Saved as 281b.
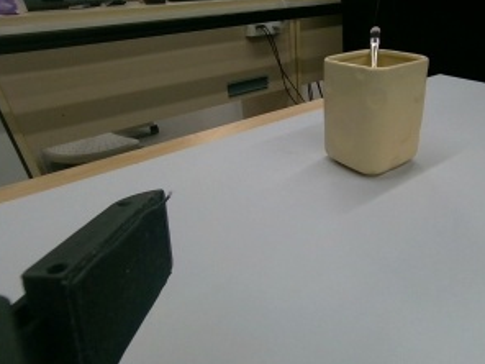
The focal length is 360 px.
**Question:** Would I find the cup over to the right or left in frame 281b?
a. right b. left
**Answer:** a. right

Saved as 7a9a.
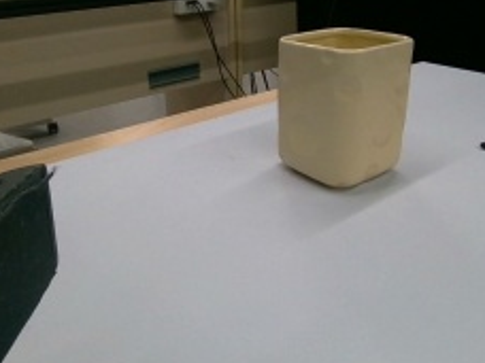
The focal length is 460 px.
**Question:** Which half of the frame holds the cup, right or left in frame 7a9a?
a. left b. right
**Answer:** b. right

